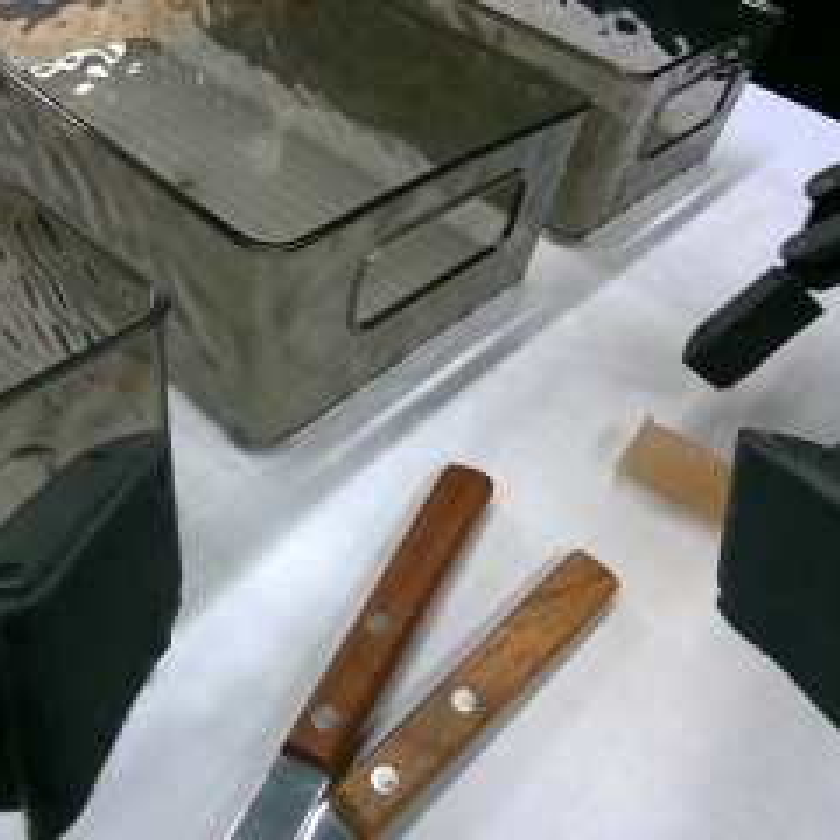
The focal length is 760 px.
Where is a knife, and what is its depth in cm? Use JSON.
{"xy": [320, 747], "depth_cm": 16.4}
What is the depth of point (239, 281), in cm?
18.6
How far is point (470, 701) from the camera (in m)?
0.18
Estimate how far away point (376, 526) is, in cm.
22.1
